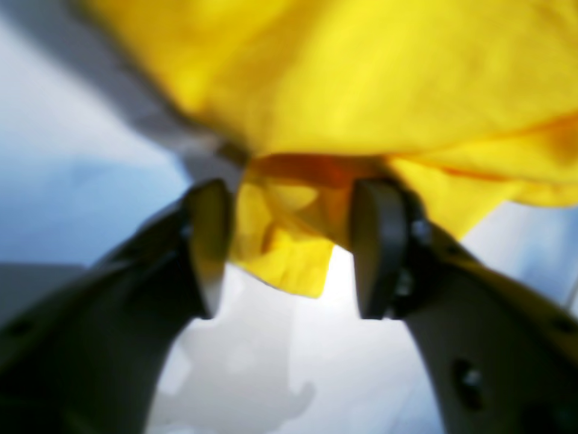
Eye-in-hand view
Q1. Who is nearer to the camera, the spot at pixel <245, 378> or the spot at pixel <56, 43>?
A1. spot at pixel <56, 43>

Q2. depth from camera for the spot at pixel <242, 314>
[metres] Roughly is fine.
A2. 0.13

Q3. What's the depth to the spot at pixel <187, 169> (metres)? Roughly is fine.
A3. 0.11

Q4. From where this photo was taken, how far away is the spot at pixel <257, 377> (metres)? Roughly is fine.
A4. 0.13

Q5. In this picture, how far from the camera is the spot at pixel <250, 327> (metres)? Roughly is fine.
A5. 0.13

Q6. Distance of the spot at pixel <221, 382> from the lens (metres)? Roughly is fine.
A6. 0.12

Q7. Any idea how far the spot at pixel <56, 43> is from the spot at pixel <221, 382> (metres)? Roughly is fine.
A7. 0.12

